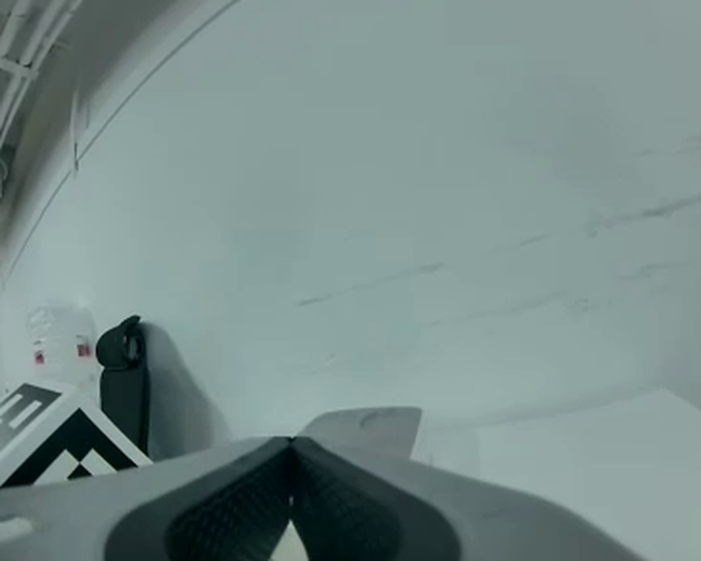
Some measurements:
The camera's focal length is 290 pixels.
Please tell me the depth of the surface at (150, 41) as seen from the camera. Roughly is fine. Tell me briefly.
Roughly 928 millimeters.
Please tell me the depth of the surface at (226, 282) as seen from the camera. Roughly is fine. Tell me briefly.
Roughly 719 millimeters.
Please tell me the depth of the surface at (98, 54) as seen from the camera. Roughly is fine. Tell me briefly.
Roughly 1154 millimeters.
Please tell me the depth of the surface at (324, 54) as seen from the camera. Roughly is fine. Tell me briefly.
Roughly 640 millimeters.
Please tell me the depth of the surface at (259, 374) as seen from the camera. Roughly is fine. Tell me briefly.
Roughly 683 millimeters.
